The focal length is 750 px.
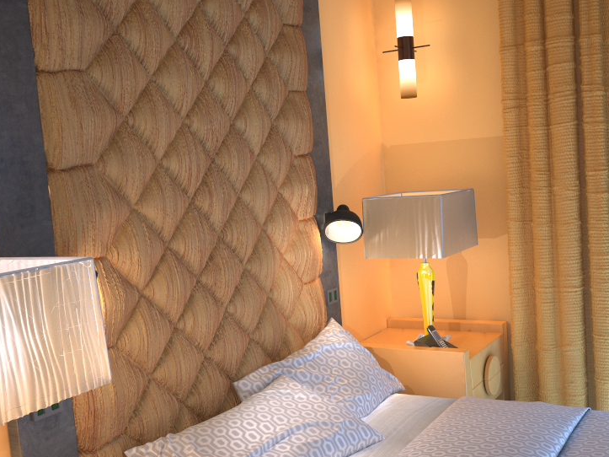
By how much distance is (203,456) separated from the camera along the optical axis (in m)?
2.43

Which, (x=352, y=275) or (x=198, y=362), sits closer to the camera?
(x=198, y=362)

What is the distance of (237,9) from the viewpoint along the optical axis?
3031 mm

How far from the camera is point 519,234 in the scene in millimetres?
3769

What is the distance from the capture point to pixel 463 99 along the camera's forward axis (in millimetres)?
4037

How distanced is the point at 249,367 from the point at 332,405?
0.42 metres

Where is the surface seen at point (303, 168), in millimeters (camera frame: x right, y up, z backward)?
(-3, 275, -3427)

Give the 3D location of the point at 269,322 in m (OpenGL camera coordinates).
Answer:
(-0.15, -0.40, -3.16)

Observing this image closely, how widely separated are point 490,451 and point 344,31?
239 cm

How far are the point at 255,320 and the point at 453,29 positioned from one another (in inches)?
79.0

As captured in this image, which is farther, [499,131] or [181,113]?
[499,131]

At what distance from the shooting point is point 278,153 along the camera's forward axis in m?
3.24

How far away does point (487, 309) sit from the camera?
4.09m

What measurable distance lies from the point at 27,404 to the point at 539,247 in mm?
2751

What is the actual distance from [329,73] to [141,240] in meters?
1.68

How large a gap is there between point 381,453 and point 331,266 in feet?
3.83

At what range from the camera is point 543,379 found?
374 centimetres

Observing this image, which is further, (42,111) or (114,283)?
(114,283)

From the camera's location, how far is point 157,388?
2607mm

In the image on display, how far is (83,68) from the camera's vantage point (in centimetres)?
238

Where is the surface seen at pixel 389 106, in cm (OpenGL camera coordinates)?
(49, 70, -427)

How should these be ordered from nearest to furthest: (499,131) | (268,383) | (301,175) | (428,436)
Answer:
(428,436)
(268,383)
(301,175)
(499,131)

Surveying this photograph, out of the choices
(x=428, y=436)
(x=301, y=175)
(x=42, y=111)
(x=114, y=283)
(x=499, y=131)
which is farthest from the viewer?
(x=499, y=131)
